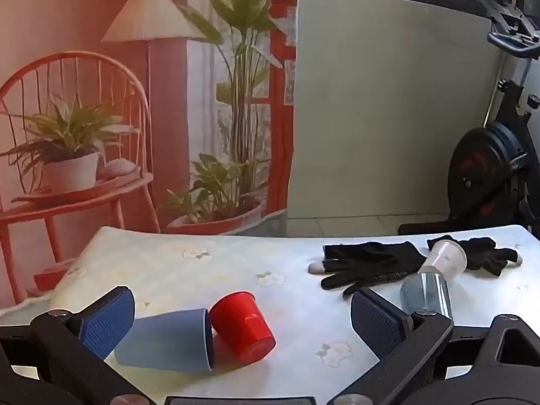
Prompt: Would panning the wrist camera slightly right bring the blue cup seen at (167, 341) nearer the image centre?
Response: no

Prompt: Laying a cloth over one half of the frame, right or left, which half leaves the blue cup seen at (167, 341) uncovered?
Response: right

